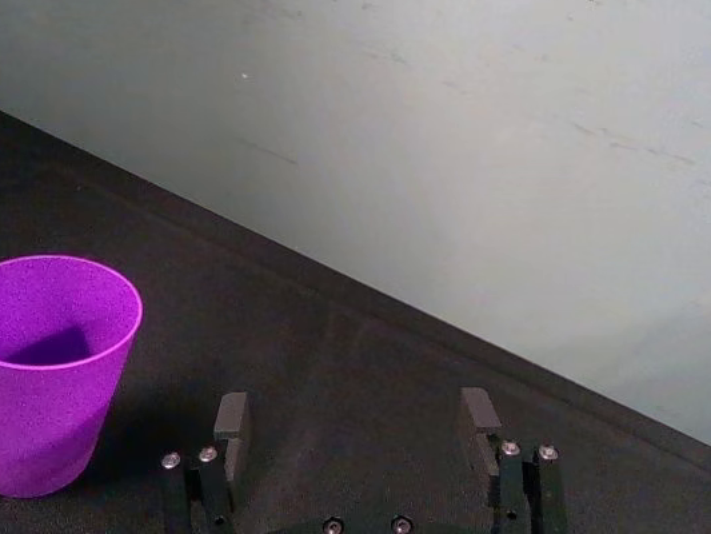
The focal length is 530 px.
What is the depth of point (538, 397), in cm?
36.8
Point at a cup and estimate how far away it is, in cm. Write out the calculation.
Position in the image: (42, 327)
Opposite edges: (31, 256), (78, 474)
Apparent span = √((78 - 31)² + (474 - 256)²) = 223 px
True span ≈ 9.6 cm
Depth = focal length · true span / apparent span = 530 · 9.6 / 223 = 22.8 cm
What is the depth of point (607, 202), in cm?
61.9
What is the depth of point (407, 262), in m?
0.732
